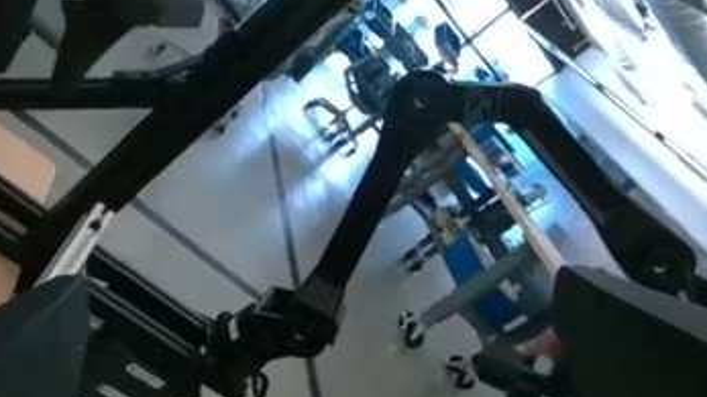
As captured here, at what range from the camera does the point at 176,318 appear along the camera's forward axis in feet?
2.291

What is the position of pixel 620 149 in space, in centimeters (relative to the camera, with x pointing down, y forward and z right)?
(-36.2, 512.3, 191.3)

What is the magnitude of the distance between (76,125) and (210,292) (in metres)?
0.881

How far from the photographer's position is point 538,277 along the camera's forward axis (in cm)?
428.1

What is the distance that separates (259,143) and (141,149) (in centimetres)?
407.1

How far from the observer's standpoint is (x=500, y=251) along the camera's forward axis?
4.512 m

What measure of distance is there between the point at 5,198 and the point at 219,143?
3.395 meters

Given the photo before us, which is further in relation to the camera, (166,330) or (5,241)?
(166,330)

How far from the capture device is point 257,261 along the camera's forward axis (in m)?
3.287

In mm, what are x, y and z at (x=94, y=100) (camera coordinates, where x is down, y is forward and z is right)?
(-78, 501, -207)

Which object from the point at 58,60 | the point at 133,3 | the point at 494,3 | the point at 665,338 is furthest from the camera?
the point at 494,3

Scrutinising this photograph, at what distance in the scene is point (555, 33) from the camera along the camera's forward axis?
5058 millimetres

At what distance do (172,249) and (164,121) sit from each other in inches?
88.35

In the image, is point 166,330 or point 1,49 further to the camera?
point 166,330

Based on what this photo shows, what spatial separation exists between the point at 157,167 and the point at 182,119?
2.01 inches

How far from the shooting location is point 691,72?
4738 millimetres

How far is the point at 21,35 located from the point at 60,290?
14.56 inches

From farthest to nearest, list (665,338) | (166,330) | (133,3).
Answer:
(166,330)
(133,3)
(665,338)

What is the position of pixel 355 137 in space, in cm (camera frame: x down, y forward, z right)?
(-48.7, 529.2, -0.5)

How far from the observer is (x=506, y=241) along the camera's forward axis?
4.532 metres

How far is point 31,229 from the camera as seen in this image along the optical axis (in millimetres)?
574

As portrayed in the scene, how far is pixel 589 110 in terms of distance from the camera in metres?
5.158
